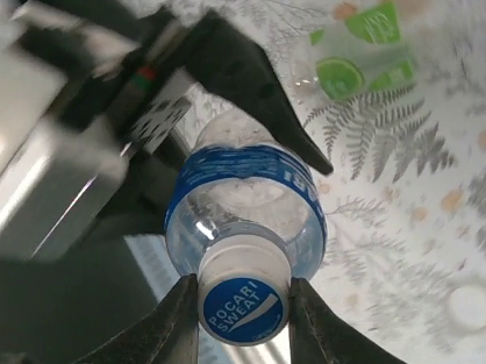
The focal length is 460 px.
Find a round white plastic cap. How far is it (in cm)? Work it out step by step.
Pixel: (471, 306)
Edge pixels: (461, 282), (484, 328)
Size in the image = √((484 − 461)² + (328 − 282)²) = 51 px
Real size ≈ 3.9 cm
Depth = focal length × real size ÷ size in the image = 460 × 3.9 ÷ 51 = 35.2 cm
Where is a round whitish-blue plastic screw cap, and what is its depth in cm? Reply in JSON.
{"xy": [244, 311], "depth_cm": 13.6}
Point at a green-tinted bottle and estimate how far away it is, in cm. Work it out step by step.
Pixel: (377, 30)
Edge pixels: (341, 22), (359, 92)
Size in the image = √((359 − 341)² + (92 − 22)²) = 72 px
Real size ≈ 5.9 cm
Depth = focal length × real size ÷ size in the image = 460 × 5.9 ÷ 72 = 37.7 cm
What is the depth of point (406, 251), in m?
0.39
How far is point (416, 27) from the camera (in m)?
0.41
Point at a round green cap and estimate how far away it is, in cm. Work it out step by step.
Pixel: (340, 75)
Edge pixels: (324, 90), (352, 63)
Size in the image = √((352 − 324)² + (90 − 63)²) = 39 px
Real size ≈ 3.1 cm
Depth = focal length × real size ÷ size in the image = 460 × 3.1 ÷ 39 = 36.6 cm
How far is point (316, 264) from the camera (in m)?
0.18
